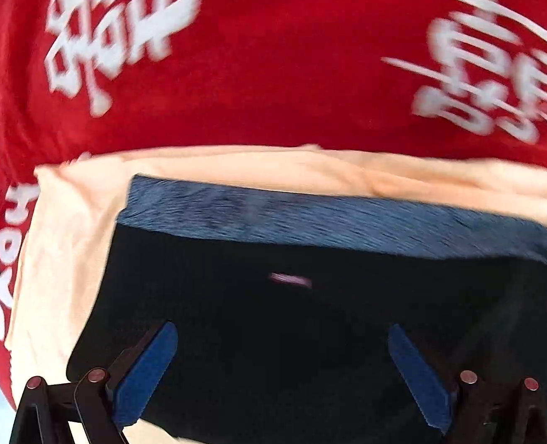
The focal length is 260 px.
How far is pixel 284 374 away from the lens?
150 millimetres

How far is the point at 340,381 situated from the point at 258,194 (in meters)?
0.15

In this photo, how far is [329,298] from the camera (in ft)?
0.56

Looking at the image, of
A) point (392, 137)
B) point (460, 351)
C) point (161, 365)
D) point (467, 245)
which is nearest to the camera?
point (161, 365)

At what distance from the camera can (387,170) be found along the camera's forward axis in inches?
8.54

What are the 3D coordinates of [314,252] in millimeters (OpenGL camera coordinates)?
(29, -21, -177)

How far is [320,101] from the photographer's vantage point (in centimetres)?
19.6

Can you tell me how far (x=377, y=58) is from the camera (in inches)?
6.00

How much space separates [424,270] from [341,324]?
0.07 m

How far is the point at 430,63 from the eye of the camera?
13.9 centimetres

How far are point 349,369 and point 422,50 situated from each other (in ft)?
0.78

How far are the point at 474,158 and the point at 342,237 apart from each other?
0.547ft

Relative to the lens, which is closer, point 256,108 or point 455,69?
point 455,69

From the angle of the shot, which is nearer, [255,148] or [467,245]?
[467,245]

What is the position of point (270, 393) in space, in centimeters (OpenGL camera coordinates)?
(-0.3, -11.4, -14.4)

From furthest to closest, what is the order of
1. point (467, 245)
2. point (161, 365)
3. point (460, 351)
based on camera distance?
point (467, 245) → point (460, 351) → point (161, 365)

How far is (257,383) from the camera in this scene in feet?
0.48

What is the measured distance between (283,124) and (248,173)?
0.179ft

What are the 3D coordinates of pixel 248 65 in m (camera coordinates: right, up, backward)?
(-0.020, 0.123, -0.174)

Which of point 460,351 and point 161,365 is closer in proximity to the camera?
point 161,365

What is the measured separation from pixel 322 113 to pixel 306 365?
0.650 ft

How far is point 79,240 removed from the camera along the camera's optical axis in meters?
0.23

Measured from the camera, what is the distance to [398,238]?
0.18 meters
